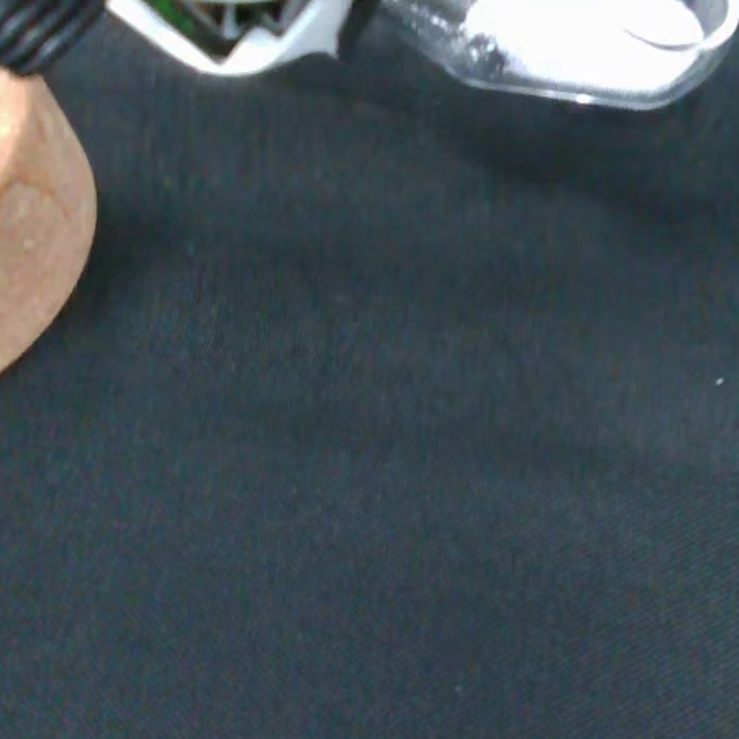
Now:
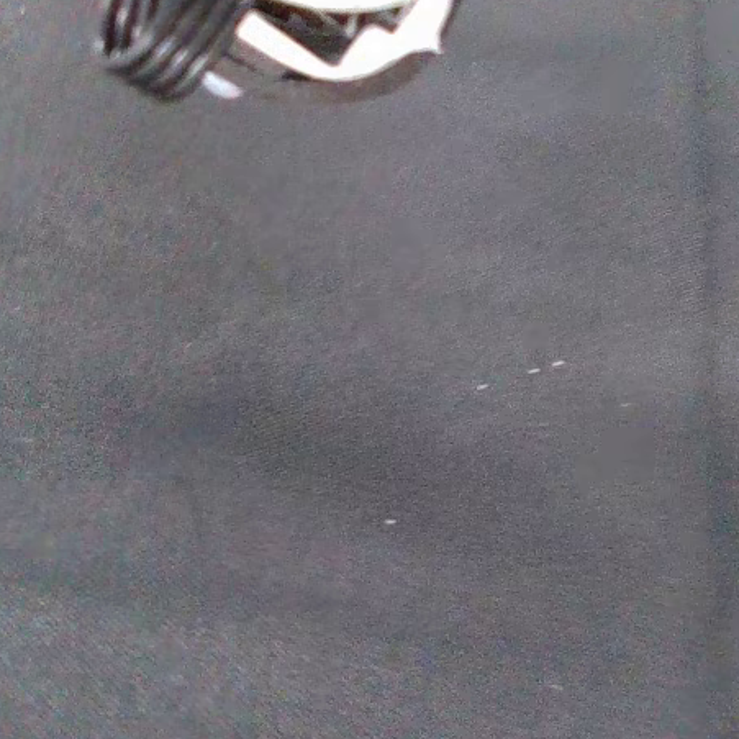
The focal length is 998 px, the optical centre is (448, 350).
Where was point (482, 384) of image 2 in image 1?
out of view
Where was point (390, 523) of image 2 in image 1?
[720, 385]
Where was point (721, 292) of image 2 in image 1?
out of view
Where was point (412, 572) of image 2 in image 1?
out of view
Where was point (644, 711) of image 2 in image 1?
out of view
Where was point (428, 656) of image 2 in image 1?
out of view
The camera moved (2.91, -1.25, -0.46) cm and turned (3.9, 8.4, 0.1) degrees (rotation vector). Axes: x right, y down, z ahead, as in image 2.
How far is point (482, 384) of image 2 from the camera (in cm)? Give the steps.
Same point in image 1: out of view, so can't triangulate
Estimated depth ≈ 18.3 cm
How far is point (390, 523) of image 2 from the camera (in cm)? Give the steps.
Same point in image 1: (720, 385)
Lens distortion: small
Without the rotation = (720, 385) rotated by (-3.9, -8.4, -0.1) degrees = (569, 451)
Shift in x = 569 - 390 = 179 px
Pixels from centre = 569 - 448 = 121 px
Depth = (focal length * move right - pixels from centre * move ahead) / shift = (998 * 2.91 - 121 * (-0.46)) / 179 = (2904.18 - (-55.66)) / 179 = 2959.84 / 179 = 16.5 cm
